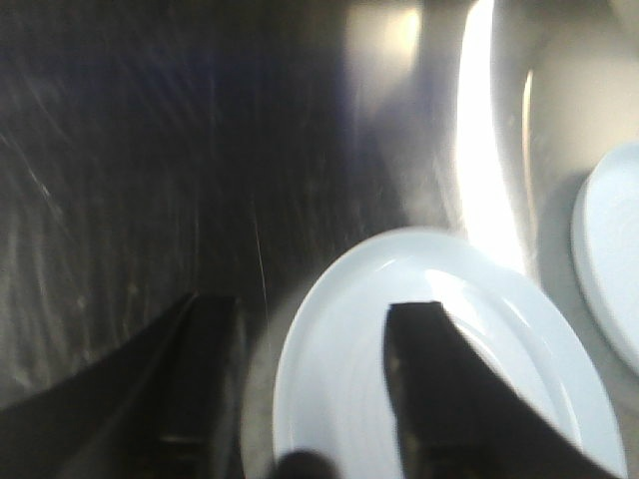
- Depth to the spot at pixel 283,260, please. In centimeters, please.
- Roughly 24.4 centimeters from the viewpoint.
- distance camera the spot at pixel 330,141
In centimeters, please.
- It's roughly 28.3 centimeters from the lens.
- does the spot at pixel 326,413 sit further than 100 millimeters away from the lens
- yep
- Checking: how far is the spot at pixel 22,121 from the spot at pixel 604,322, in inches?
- The distance is about 13.5 inches.
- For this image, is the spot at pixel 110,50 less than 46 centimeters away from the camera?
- yep
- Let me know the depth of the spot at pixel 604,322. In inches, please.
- I'd estimate 12.3 inches.
